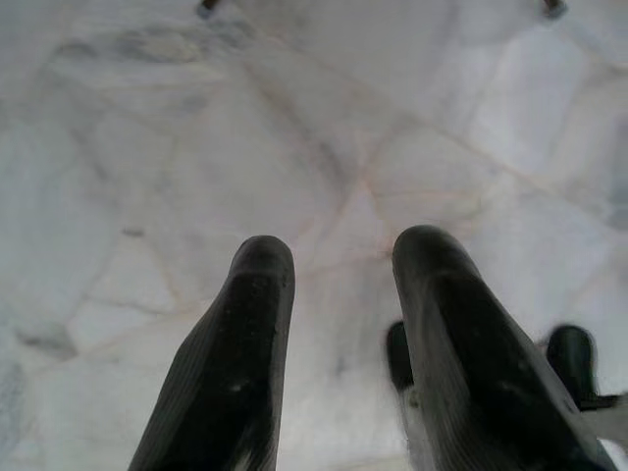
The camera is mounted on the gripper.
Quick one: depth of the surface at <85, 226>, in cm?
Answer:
approximately 74.6 centimetres
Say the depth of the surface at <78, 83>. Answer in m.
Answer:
approximately 0.846 metres
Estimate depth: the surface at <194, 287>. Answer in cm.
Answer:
approximately 68.5 centimetres
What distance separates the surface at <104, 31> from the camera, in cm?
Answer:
approximately 85.0 centimetres
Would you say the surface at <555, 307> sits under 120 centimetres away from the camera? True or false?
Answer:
true
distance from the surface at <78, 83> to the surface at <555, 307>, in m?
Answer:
approximately 1.026 metres
